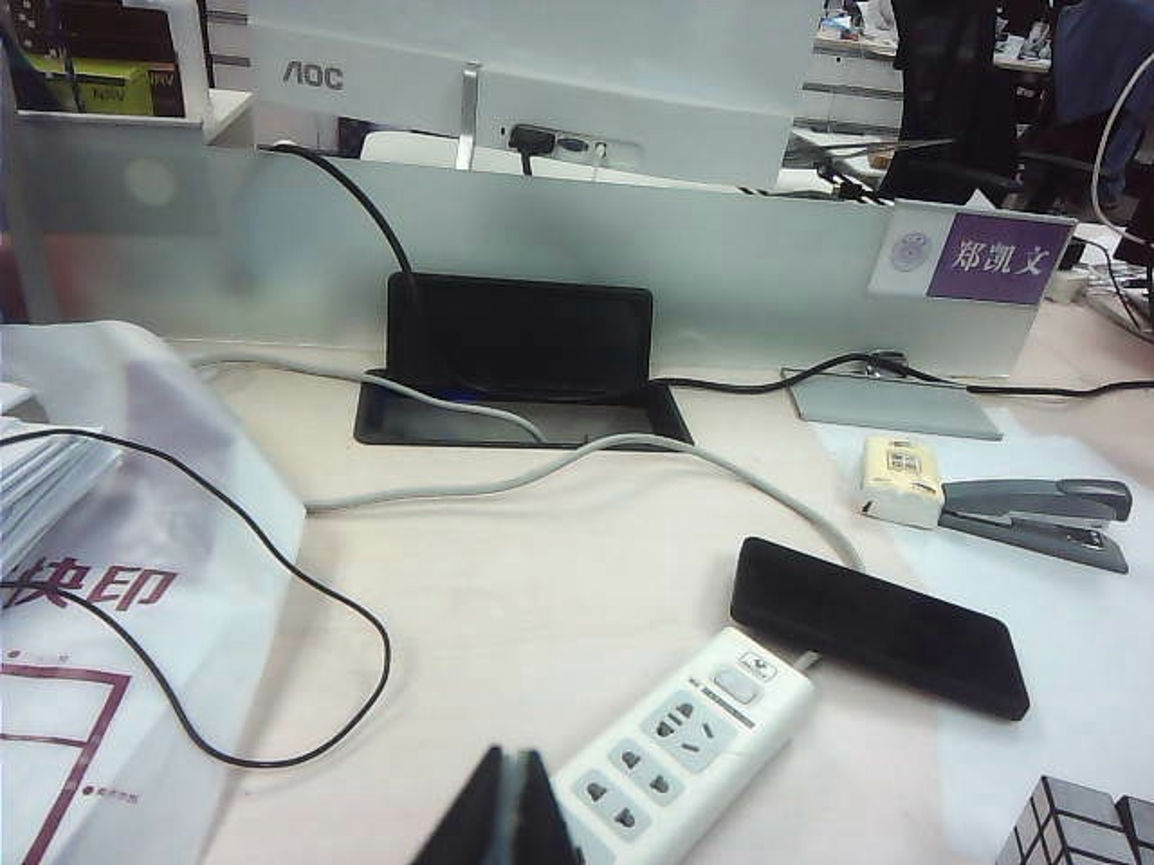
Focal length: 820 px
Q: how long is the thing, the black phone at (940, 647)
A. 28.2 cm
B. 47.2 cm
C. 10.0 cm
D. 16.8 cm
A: D
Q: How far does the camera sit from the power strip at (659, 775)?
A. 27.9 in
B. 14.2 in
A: B
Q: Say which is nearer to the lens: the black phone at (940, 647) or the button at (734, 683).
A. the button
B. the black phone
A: A
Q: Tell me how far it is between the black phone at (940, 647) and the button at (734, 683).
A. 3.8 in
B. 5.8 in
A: B
